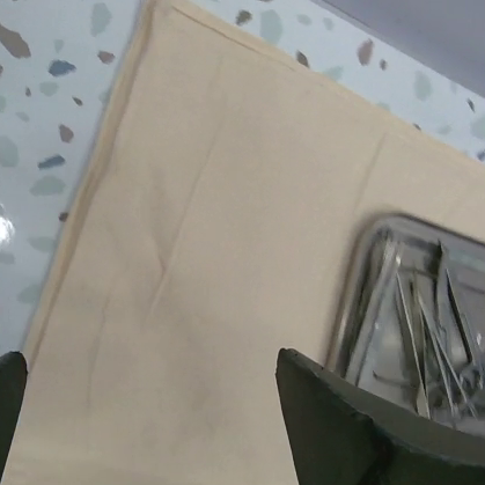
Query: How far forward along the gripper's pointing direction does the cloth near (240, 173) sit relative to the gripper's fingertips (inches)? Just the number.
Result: 7
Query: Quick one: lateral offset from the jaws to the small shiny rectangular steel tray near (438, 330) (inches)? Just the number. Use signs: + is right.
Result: +9
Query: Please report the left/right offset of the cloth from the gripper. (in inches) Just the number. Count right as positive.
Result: +2
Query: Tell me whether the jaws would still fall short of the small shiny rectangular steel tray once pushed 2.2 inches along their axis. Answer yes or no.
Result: yes
